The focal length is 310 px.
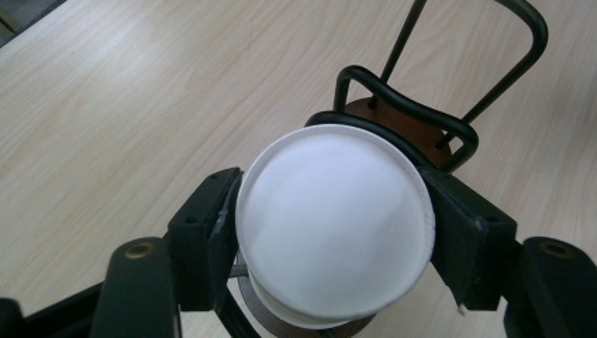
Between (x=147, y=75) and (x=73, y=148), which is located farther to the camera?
(x=147, y=75)

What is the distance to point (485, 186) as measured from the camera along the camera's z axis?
24.7cm

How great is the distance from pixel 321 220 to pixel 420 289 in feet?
0.60

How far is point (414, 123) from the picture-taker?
10.06 inches

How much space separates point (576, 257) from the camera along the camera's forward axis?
0.201ft

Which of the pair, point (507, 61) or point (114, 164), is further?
point (507, 61)

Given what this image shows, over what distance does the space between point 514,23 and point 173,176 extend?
36.6cm

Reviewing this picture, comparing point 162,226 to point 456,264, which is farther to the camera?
point 162,226

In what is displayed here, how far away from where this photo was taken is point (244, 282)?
0.679 ft

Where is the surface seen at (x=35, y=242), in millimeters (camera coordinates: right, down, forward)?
(-196, 55, 226)

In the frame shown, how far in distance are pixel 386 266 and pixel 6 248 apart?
11.19 inches

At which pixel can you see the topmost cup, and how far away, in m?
(334, 226), 0.073 m

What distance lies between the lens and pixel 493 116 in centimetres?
27.2

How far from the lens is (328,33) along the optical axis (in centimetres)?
30.6

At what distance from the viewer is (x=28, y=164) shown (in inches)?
9.80

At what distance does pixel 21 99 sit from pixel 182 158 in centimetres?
16.2

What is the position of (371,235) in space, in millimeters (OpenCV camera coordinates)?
(17, 16, 72)

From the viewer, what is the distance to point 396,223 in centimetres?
7.3
